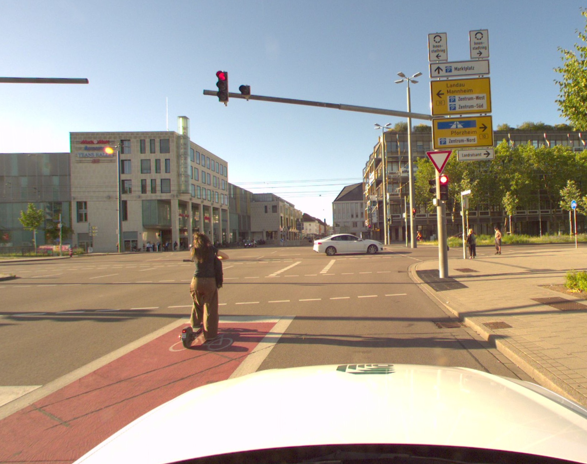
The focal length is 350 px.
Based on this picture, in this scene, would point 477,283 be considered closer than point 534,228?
Yes

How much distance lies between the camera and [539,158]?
4796 centimetres

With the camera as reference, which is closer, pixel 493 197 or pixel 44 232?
pixel 493 197

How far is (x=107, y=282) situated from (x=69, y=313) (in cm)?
559

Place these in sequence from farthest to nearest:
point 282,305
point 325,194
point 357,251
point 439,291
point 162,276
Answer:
point 325,194 → point 357,251 → point 162,276 → point 439,291 → point 282,305

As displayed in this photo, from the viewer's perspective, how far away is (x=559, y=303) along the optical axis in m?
5.72

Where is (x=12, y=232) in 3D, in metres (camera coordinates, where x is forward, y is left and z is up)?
(70.05, 46.45, -0.07)

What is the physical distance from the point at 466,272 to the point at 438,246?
696 inches

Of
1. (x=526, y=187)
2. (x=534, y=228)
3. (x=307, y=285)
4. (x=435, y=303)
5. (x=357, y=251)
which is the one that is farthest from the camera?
(x=534, y=228)

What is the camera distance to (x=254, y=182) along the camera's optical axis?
35001mm

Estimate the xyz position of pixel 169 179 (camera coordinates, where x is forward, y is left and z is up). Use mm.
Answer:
(67237, 21053, 9211)

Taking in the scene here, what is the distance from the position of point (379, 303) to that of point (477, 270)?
21.9 ft

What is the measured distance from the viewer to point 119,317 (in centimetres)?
729

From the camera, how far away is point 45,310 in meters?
8.43

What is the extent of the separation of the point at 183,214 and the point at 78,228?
55.5 ft

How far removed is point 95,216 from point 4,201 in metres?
15.0

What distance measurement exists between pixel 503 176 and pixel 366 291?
59.8m

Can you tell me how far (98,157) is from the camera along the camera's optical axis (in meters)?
68.2

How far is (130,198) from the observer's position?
67.7 m

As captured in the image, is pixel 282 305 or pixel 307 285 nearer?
pixel 282 305

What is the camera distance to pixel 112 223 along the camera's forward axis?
68.0m

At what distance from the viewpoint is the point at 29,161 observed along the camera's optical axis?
70.0m

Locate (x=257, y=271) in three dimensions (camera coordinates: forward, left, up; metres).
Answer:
(14.93, 1.30, -1.63)
